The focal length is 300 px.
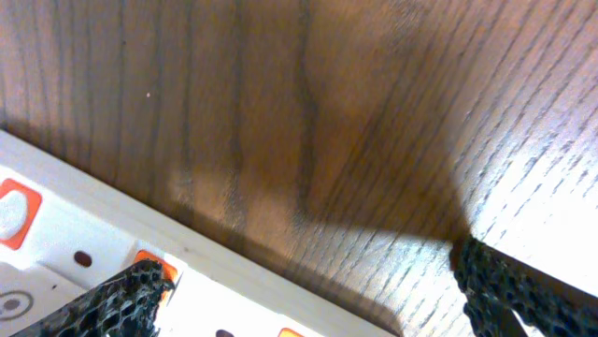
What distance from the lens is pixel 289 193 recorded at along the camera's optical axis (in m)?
0.105

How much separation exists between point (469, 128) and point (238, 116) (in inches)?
2.78

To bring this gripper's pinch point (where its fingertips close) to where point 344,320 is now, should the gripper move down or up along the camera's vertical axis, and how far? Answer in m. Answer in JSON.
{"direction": "down", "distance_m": 0.020}

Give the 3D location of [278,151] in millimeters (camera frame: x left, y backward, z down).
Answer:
(6, -102, -5)

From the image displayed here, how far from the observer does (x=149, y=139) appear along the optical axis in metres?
0.112

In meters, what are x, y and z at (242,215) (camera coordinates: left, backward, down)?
(0.020, -0.112, 0.018)

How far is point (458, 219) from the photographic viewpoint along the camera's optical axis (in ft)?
0.311

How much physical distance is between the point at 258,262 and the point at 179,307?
1.21 inches

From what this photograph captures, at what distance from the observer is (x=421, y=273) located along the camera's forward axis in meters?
0.103

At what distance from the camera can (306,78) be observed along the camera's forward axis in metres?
0.093

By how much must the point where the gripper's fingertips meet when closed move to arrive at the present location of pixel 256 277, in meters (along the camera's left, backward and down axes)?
(0.014, -0.015, 0.005)

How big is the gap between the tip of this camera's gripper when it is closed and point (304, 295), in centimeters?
2.1

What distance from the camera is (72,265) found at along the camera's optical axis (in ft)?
0.341

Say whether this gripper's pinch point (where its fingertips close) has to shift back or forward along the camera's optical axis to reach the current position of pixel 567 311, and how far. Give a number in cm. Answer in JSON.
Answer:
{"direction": "back", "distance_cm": 3.5}

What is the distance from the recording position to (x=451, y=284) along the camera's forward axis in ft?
0.334

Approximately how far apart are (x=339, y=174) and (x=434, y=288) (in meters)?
0.052

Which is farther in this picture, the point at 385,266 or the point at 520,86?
the point at 385,266

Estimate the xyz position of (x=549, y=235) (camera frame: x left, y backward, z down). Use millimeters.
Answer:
(-76, -90, 20)

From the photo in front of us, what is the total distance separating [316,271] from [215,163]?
2.12 inches

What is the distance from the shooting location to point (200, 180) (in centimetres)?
11.2

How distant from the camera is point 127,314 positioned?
0.078 metres

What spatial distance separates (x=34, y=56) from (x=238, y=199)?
0.308 feet

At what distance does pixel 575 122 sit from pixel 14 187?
0.176 metres

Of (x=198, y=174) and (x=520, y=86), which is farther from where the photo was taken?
(x=198, y=174)
